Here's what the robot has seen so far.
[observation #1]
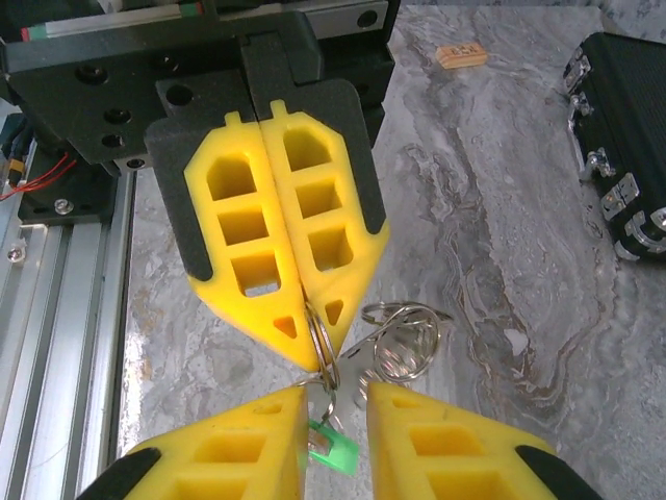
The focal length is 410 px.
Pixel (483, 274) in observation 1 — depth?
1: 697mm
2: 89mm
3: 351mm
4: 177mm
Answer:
3: 351mm
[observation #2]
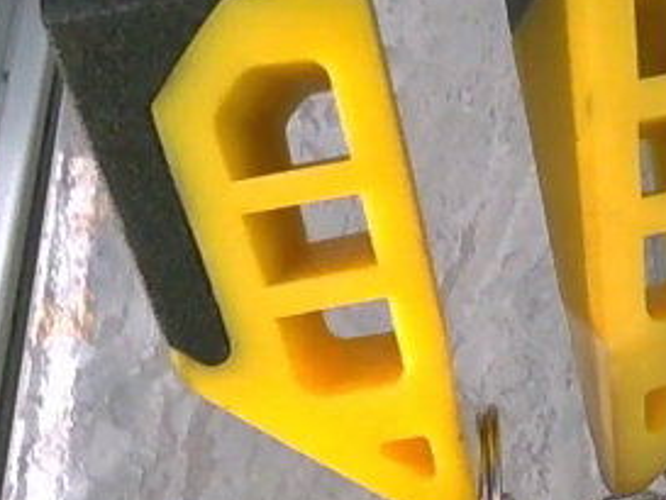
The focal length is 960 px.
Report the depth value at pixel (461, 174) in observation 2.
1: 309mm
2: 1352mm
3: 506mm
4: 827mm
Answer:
1: 309mm
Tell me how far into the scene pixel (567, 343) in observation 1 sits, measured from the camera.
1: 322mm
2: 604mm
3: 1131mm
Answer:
1: 322mm
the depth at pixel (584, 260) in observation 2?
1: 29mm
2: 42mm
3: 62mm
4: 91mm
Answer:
4: 91mm
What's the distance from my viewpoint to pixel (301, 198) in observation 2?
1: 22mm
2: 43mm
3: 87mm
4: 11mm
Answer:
3: 87mm
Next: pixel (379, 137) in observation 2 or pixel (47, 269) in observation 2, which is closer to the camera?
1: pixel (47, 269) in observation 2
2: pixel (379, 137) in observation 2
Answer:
2: pixel (379, 137) in observation 2
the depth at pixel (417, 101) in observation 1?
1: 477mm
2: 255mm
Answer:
1: 477mm
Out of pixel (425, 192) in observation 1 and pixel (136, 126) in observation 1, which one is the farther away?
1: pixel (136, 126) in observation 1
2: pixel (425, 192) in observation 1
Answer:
2: pixel (425, 192) in observation 1
